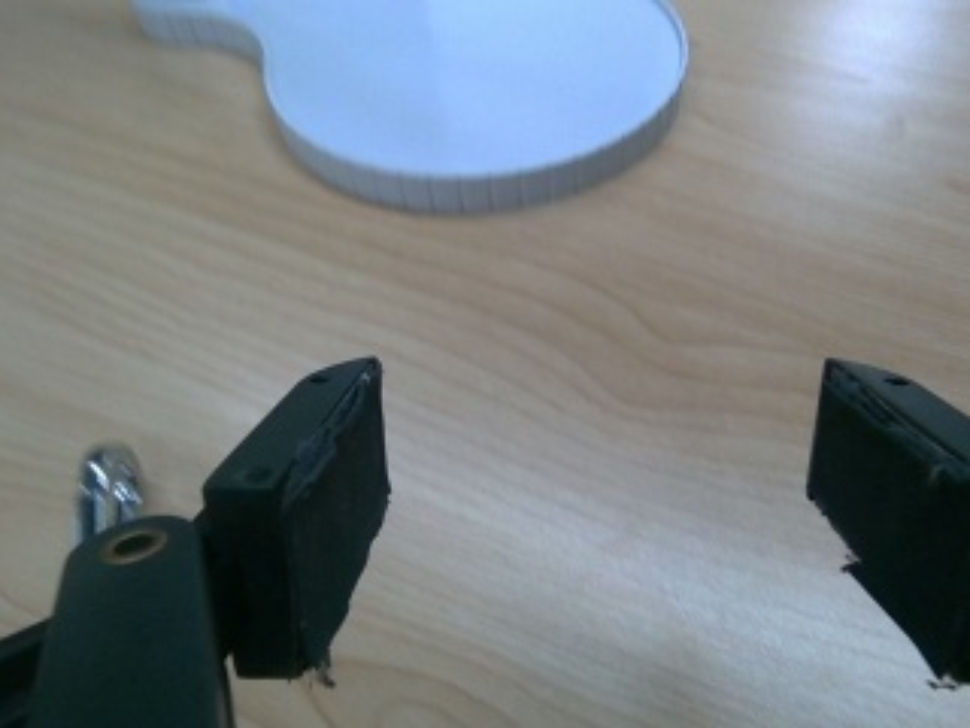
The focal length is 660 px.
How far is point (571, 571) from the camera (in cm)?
15.9
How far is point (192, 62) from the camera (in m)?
0.285
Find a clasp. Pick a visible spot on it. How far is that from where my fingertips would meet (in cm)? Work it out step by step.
Where the fingertips would meet: at (593, 401), depth ≈ 11.2 cm
Clasp: at (104, 486), depth ≈ 15.1 cm
Ahead = object depth − fingertip depth = 15.1 − 11.2 = 3.9 cm
Right of the fingertips ≈ -11.0 cm
Down from the fingertips ≈ 2.2 cm
Straight-line distance = √(ahead² + right² + down²) = √(3.9² + (-11.0)² + 2.2²) = 11.9 cm
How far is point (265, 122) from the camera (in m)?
0.260
